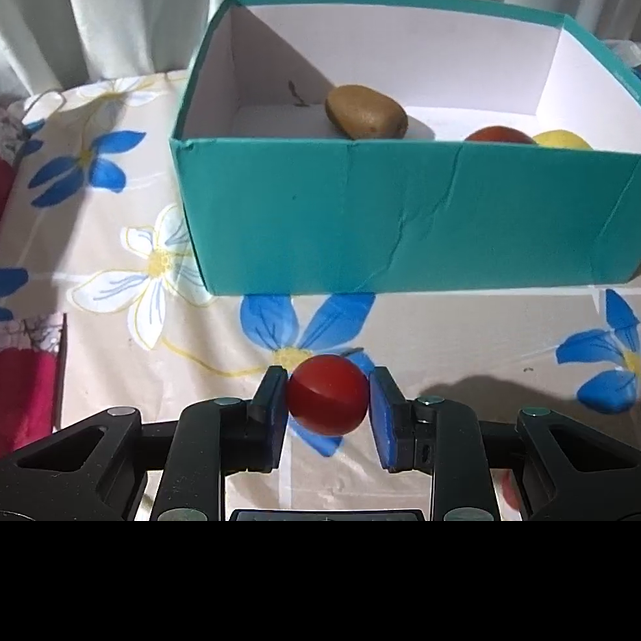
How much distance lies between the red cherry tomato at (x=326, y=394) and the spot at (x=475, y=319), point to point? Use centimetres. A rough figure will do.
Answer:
approximately 17 cm
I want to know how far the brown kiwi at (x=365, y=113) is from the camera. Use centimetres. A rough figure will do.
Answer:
approximately 35 cm
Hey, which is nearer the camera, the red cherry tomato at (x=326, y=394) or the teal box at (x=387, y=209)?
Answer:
the red cherry tomato
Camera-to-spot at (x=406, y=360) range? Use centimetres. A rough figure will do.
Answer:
approximately 25 cm
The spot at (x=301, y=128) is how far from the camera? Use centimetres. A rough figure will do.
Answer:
approximately 39 cm
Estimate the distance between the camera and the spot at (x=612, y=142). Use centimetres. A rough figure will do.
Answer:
approximately 31 cm
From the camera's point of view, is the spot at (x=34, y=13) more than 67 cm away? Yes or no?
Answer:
no
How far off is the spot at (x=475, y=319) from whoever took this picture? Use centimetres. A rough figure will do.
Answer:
approximately 27 cm
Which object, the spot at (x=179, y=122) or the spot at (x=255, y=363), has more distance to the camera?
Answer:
the spot at (x=255, y=363)
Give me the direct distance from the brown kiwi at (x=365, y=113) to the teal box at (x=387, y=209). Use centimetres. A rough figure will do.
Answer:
approximately 15 cm
